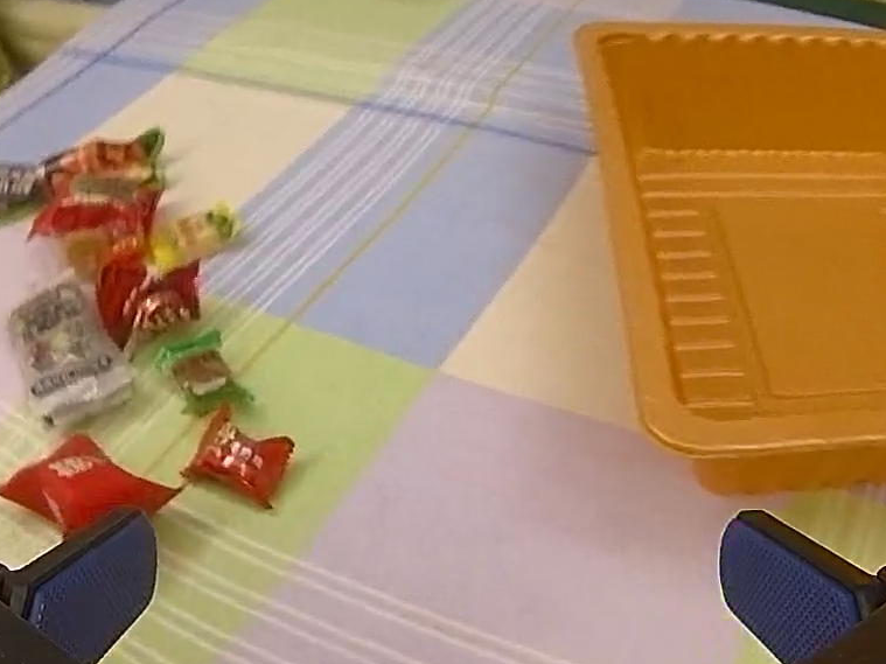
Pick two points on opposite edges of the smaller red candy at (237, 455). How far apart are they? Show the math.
Actual size ~ 3.3 cm
Endpoints: (201, 440), (284, 475)
Size in pixels = sqrt((284 - 201)**2 + (475 - 440)**2) = 90 px
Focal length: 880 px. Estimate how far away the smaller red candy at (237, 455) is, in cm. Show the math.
Depth = focal length * actual size / size in pixels = 880 * 3.3 / 90 = 32.3 cm
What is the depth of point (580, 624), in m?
0.26
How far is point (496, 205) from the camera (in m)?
0.43
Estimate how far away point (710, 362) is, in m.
0.34
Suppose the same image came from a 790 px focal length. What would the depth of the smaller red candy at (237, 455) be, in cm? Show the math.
Depth = focal length * actual size / size in pixels = 790 * 3.3 / 90 = 29.0 cm
